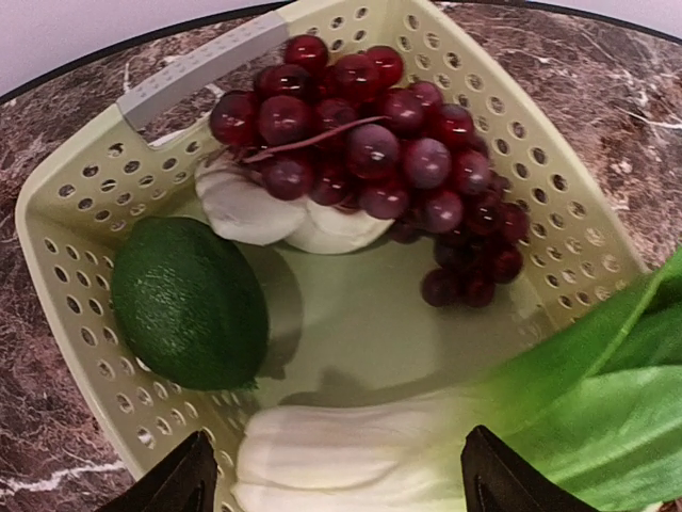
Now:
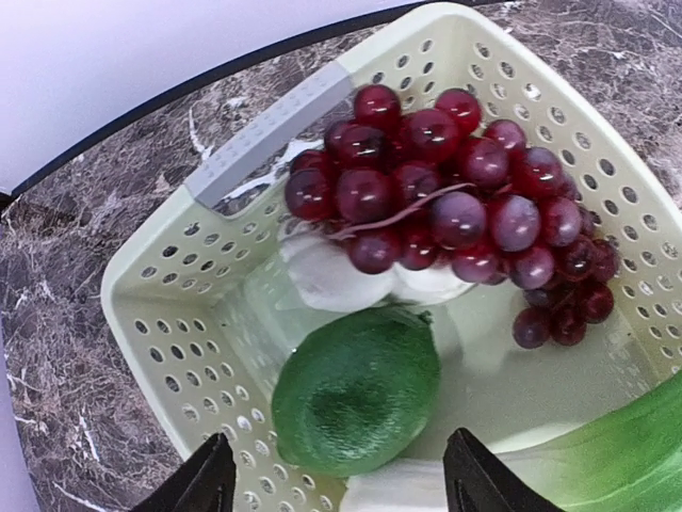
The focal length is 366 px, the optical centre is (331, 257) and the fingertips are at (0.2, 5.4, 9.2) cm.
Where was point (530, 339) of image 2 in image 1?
[437, 296]
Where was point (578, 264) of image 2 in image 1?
[487, 215]
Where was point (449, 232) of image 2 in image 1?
[361, 156]
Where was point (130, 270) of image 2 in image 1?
[49, 183]
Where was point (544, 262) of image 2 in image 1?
[453, 206]
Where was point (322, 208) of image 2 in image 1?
[243, 132]
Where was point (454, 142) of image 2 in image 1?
[375, 86]
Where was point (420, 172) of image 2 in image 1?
[340, 105]
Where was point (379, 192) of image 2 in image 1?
[300, 117]
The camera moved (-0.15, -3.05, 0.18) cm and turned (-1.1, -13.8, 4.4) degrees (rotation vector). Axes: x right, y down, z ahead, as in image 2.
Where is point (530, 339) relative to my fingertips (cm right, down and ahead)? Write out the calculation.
Match in image 1: (437, 296)
Lens distortion: too large to triangulate
Depth by eye ≈ 16.1 cm
Right of the camera ≈ 9.9 cm
Down from the camera ≈ 4.1 cm
From the fingertips = (right, down, depth) - fingertips = (9.9, 4.1, 16.1) - (0.2, 5.4, 9.2) = (9.7, -1.3, 6.9) cm
Between the fingers? no
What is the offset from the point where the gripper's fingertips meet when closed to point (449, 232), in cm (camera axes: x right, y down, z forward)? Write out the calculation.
Match in image 1: (361, 156)
Lens distortion: small
Without the rotation = (361, 156) rotated by (1.1, 13.8, -4.4) degrees = (445, 138)
Disparity in y = 138 - 232 = -94 px
Pixels from centre = 138 - 257 = -119 px
Depth = (focal length * move down - pixels from centre * move ahead) / disparity = (366 * (-3.05) - (-119) * 0.18) / (-94) = (-1116.3 - (-21.42)) / (-94) = -1094.88 / (-94) = 11.6 cm
Right of the camera = (x - centre x) * depth / focal length = (449 - 331) * 11.6 / 366 = 3.7 cm
Down from the camera = (y - centre y) * depth / focal length = (232 - 257) * 11.6 / 366 = -0.8 cm
From the fingertips = (right, down, depth) - fingertips = (3.7, -0.8, 11.6) - (0.2, 5.4, 9.2) = (3.5, -6.2, 2.4) cm
Between the fingers? no
